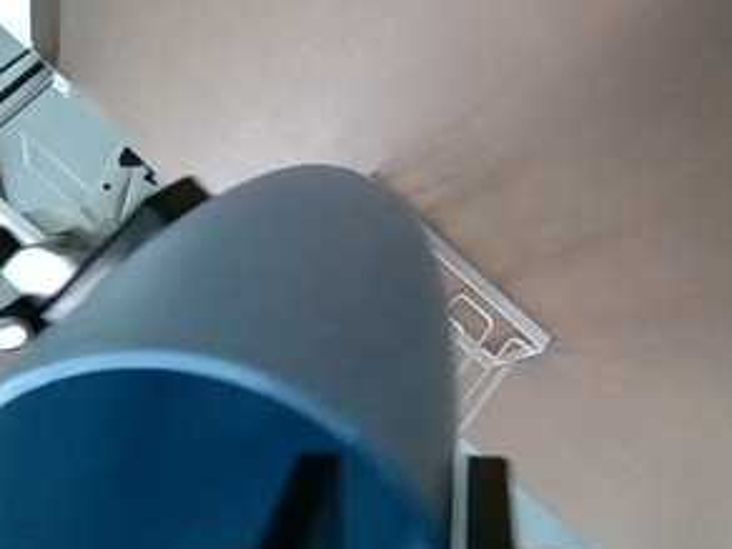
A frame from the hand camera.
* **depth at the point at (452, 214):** 83.6 centimeters
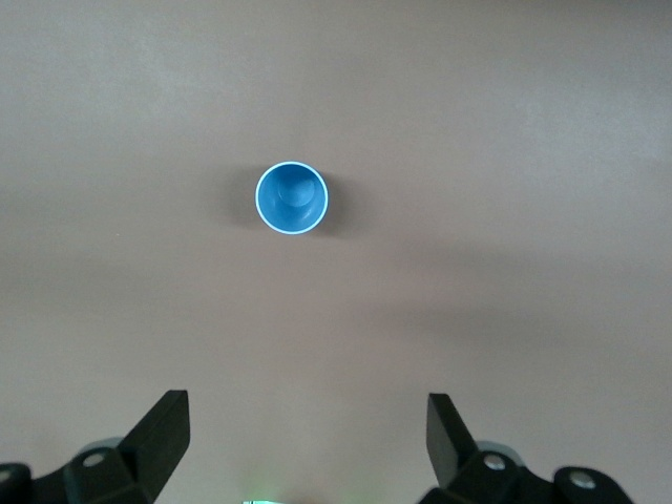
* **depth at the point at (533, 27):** 49.3 centimeters
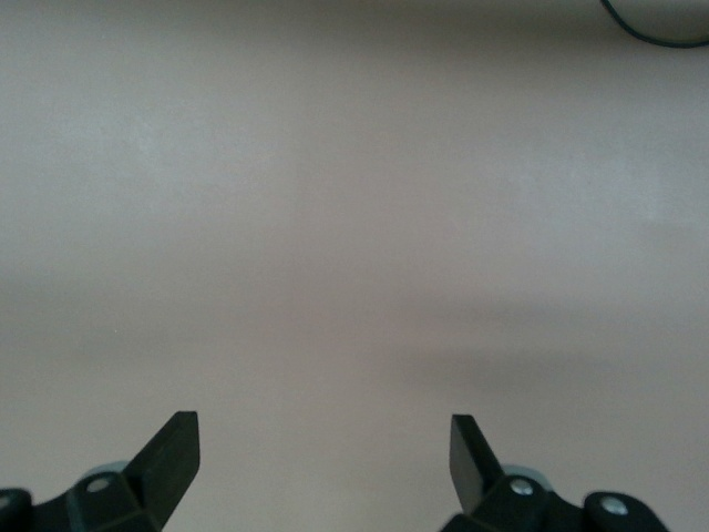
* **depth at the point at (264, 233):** 55.5 centimeters
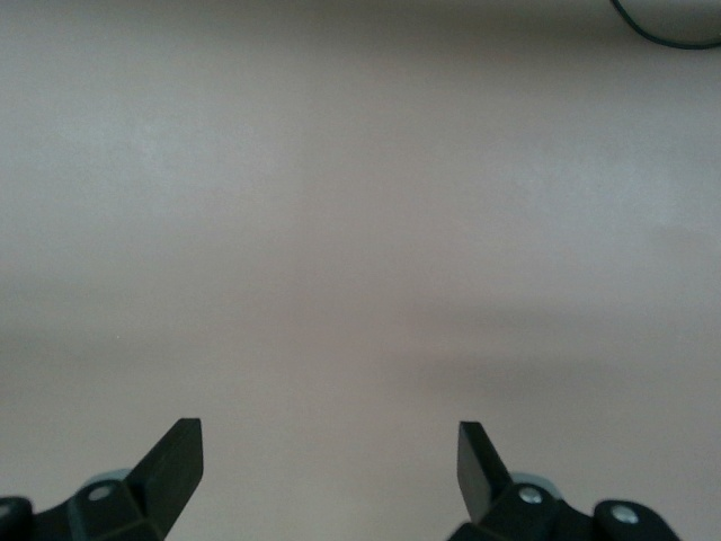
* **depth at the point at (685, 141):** 55.5 centimeters
